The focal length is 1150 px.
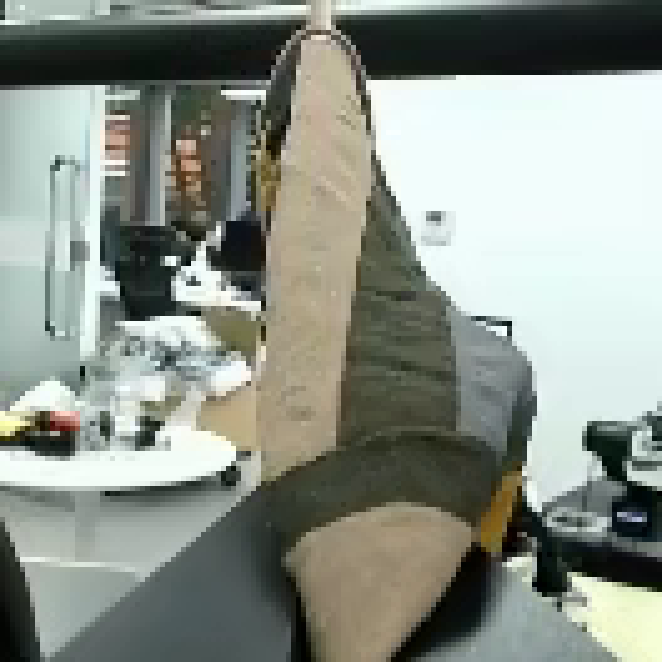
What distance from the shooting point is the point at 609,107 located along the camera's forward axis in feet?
15.660

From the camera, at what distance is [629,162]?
4.734 metres

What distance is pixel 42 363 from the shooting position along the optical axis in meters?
4.446

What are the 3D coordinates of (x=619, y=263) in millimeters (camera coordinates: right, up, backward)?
(1185, 278, -4742)

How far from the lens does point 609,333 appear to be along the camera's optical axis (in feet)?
15.569

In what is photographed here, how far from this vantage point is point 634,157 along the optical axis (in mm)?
4727

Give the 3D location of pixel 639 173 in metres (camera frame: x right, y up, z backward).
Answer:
(1.259, 0.645, -4.719)

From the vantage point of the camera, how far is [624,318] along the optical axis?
15.503 feet

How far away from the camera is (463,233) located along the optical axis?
497.9 cm

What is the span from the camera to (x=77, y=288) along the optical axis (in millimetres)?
4448

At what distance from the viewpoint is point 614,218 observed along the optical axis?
4753mm

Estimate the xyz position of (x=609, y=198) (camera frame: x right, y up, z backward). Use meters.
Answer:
(1.147, 0.548, -4.762)
